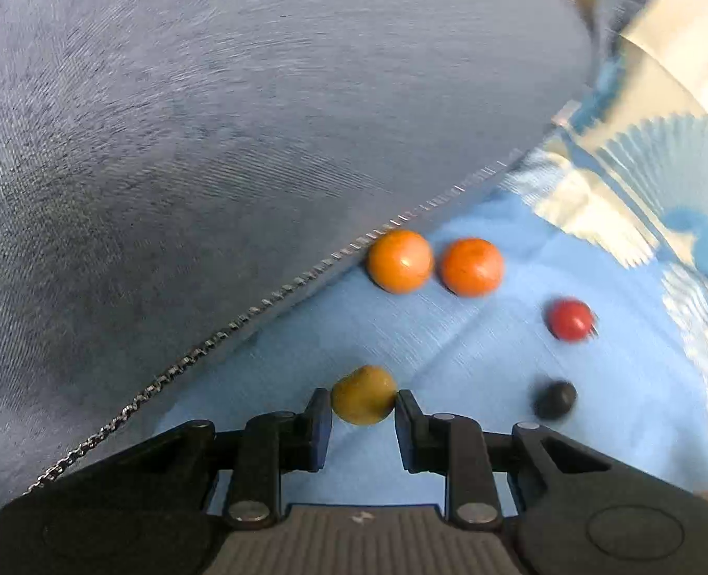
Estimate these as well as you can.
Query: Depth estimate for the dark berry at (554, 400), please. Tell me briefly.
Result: Somewhere near 8.2in.
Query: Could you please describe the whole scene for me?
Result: A black gripper is holding a small, round, olive-yellow item above a blue cloth. Other small round items in orange, red and near-black lie on the cloth. A large grey-blue fabric item with a zip along its edge fills the upper left, and there is patterned blue and cream fabric on the right.
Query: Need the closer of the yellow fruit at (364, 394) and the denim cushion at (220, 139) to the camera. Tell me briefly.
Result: Closer: the denim cushion
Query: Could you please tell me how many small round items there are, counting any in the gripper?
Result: There are five small round items.
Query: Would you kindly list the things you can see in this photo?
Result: I can see small round fruit-like items, a blue cloth, a grey-blue fabric item with a zip, some patterned fabric and a black gripper.
